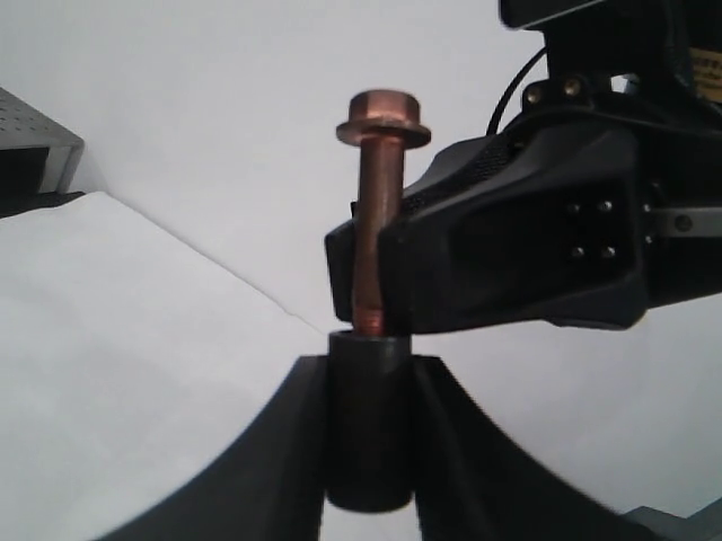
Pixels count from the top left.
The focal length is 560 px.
**How far is the copper bolt at (381, 214) from where the picture was taken? Answer in centimetres.**
11.8 centimetres.

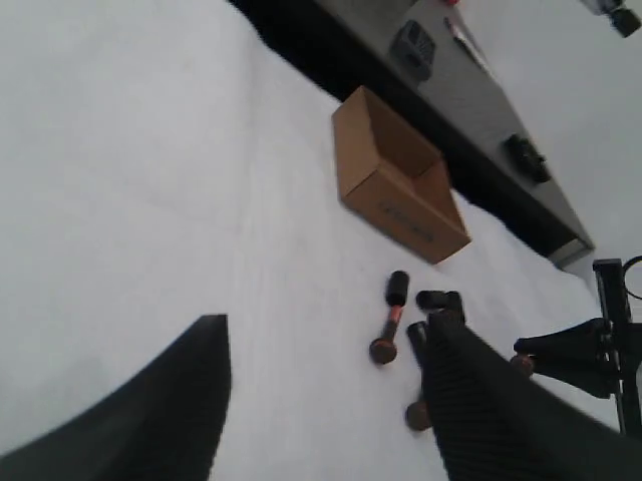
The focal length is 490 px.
**How far is the sleeve at (398, 285) from where the picture was taken? Answer in centimetres.**
42.0 centimetres.

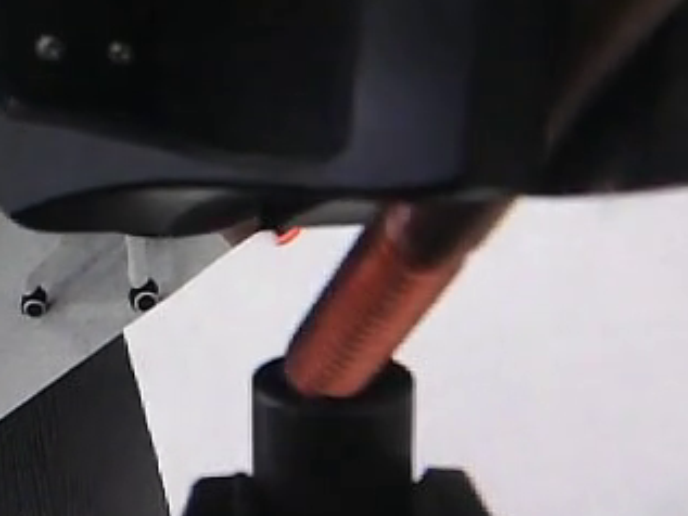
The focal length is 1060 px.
**How far is the black sleeve at (333, 443) from where the picture was taken? Answer in centimetres.**
10.5 centimetres.

